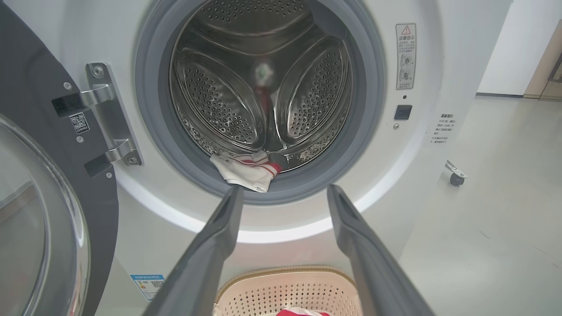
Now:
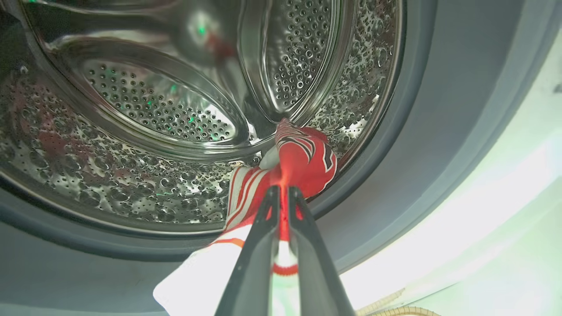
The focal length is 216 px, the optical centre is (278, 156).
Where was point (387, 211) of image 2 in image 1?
[328, 161]
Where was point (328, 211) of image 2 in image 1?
[301, 167]
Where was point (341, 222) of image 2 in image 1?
[306, 169]
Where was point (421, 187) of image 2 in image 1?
[342, 147]
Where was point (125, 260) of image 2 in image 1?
[196, 149]
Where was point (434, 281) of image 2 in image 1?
hidden
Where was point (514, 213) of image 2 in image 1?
[386, 181]
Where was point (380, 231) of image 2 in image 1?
[322, 169]
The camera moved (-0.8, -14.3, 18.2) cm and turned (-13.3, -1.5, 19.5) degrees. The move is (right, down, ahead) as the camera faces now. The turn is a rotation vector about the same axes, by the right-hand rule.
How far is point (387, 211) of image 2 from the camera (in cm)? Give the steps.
Same point in image 1: (328, 161)
Lens distortion: small
Corrected for the turn = (328, 161) rotated by (13.3, 1.5, -19.5) degrees = (326, 92)
Disparity in y = 92 - 211 = -119 px
Pixels from centre = 92 - 156 = -64 px
Depth = (focal length × move down - pixels from centre × move ahead) / disparity = (216 × (-14.3) - (-64) × 18.2) / (-119) = (-3088.8 - (-1164.8)) / (-119) = -1924 / (-119) = 16.2 cm
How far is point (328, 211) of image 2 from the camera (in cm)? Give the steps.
Same point in image 1: (301, 167)
Lens distortion: small
Corrected for the turn = (301, 167) rotated by (13.3, 1.5, -19.5) degrees = (301, 108)
Disparity in y = 108 - 211 = -103 px
Pixels from centre = 108 - 156 = -48 px
Depth = (focal length × move down - pixels from centre × move ahead) / disparity = (216 × (-14.3) - (-48) × 18.2) / (-103) = (-3088.8 - (-873.6)) / (-103) = -2215.2 / (-103) = 21.5 cm
